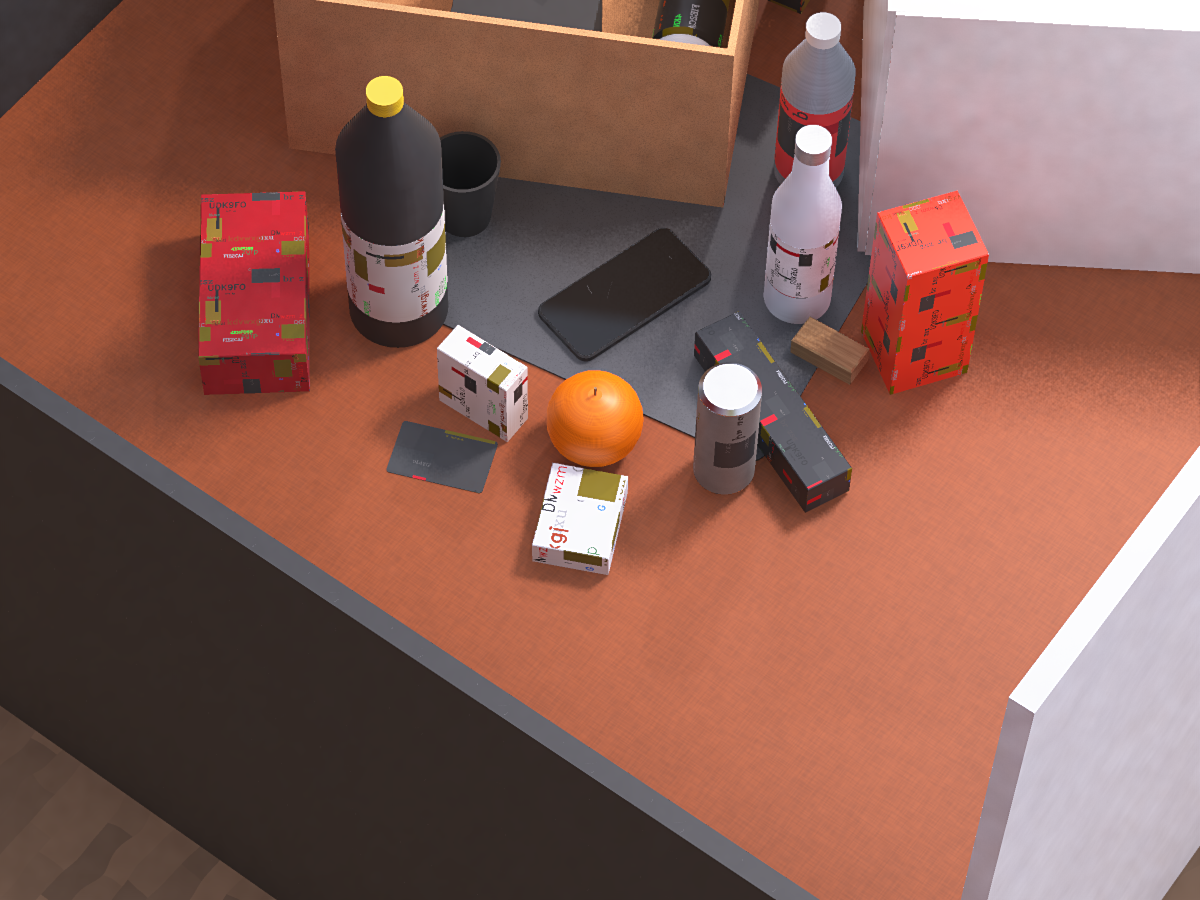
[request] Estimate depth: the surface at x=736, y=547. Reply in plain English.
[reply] Close to 2.97 m.
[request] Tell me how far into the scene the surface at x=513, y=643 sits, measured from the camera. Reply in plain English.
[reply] Maybe 2.92 m.
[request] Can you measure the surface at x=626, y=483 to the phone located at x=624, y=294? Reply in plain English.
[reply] ~0.21 m
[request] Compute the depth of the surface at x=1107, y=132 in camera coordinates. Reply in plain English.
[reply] The depth is 2.96 m.
